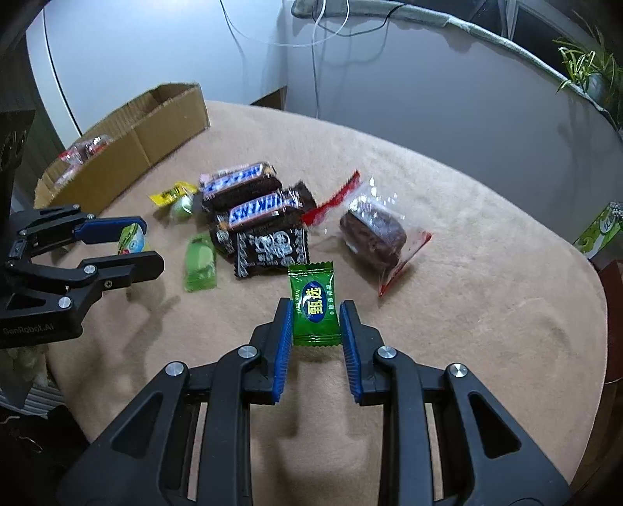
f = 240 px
depth of the point at (329, 297) (cm) = 12.3
the point at (384, 69) to the point at (472, 167) dist (cm) = 35.5
depth reading for the point at (183, 113) (cm) = 22.1
the point at (237, 357) to the point at (329, 297) dist (cm) = 6.2
the point at (472, 167) camera depth (cm) = 53.2
line length the point at (183, 113) to the point at (273, 272) (cm) = 22.6
